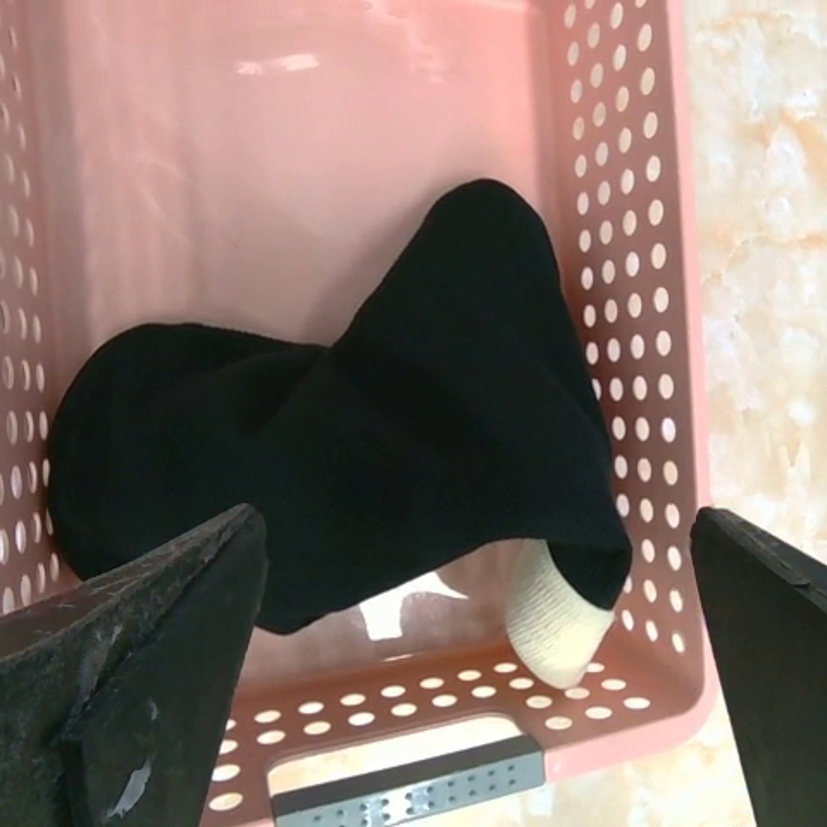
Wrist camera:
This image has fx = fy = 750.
Q1. To centre the pink basket at <190, 155>, which direction would be productive to pan, right or left?
A1. Left.

Q2. To centre the pink basket at <190, 155>, which direction would be productive to pan, left or right?
A2. Left.

